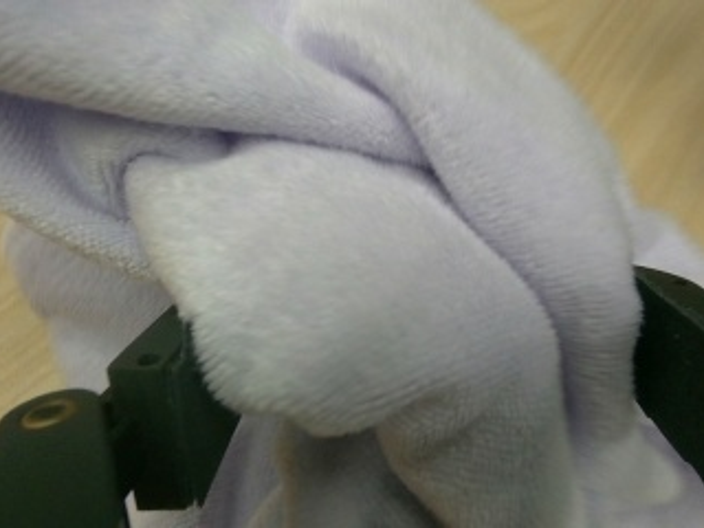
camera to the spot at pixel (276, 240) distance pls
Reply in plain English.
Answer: 7.6 cm from the camera.
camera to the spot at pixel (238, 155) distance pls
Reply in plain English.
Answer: 8.6 cm from the camera.
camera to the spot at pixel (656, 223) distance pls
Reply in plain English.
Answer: 19.7 cm from the camera.
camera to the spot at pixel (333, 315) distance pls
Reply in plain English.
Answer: 6.9 cm from the camera.
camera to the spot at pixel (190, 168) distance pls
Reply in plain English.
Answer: 8.5 cm from the camera.
